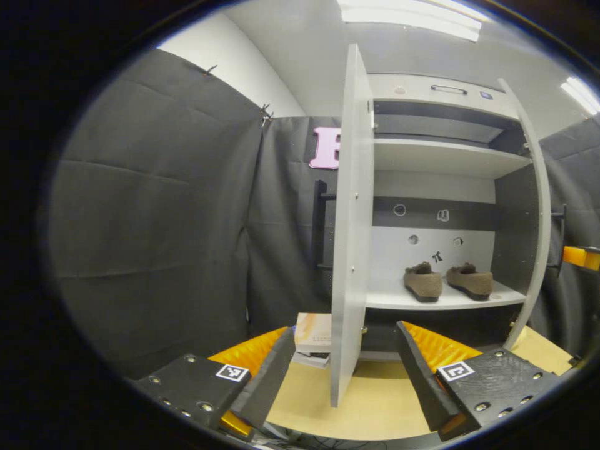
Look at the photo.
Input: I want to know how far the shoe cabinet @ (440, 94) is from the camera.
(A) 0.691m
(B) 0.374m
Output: B
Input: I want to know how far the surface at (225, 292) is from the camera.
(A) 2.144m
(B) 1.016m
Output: B
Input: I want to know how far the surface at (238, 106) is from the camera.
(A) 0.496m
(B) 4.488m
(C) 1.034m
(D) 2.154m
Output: C
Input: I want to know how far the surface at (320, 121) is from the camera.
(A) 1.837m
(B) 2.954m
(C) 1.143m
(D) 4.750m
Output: C
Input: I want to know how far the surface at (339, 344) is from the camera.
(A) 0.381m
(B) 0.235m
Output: B
